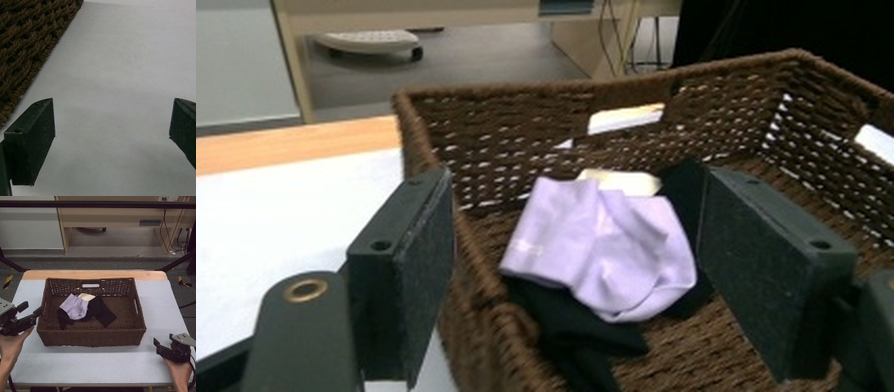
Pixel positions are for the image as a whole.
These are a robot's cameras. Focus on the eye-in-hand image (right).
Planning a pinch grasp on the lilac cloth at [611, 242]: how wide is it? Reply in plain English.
It's about 8.3 centimetres across.

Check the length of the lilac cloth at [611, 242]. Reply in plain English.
12.7 centimetres end to end.

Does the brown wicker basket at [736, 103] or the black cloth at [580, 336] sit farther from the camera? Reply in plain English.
The brown wicker basket, it's more distant.

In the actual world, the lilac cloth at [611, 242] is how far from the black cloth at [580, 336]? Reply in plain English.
That's roughly 7.6 centimetres.

